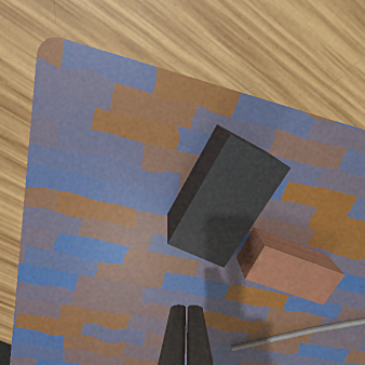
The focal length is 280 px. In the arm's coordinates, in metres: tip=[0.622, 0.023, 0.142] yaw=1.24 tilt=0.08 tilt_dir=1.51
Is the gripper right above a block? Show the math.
Block: pixel (222, 197)
Where the gripper would land: (175, 182)
Gap right in the picture ≈ 0.033 m
Gap up in the picture ≈ 0.006 m, after correcting for the viewing angle (in raw pixels, the point is below the landing spot)
Picture right, in the arm's axes = (cos(yaw), sin(yaw)) = (cos(1.24), sin(1.24)) = (0.325, 0.946)
Picture up, in the arm's axes = (-sin(yaw), cos(yaw)) = (-0.946, 0.325)
Move = gap right × picture right + gap up × picture up = 0.033 × (0.325, 0.946) + 0.006 × (-0.946, 0.325) = (0.005, 0.033) m
Target = tip + move = (0.622, 0.023) + (0.005, 0.033) = (0.627, 0.056) m
Distance to move = √(0.005² + 0.033²) = 0.033 m
Lined up (within 0.02 m)? 0.033 ≥ 0.02, so no
